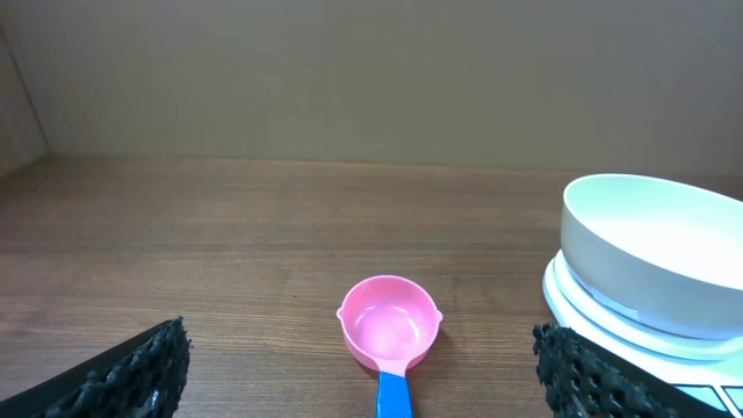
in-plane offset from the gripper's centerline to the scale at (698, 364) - Right: 9.2 inches, then down: 5.7 inches
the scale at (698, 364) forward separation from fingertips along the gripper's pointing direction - 4.8 inches
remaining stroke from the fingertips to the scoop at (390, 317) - 6.9 inches
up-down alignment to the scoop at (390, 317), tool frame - Down: 5.9 inches
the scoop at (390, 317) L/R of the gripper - Right
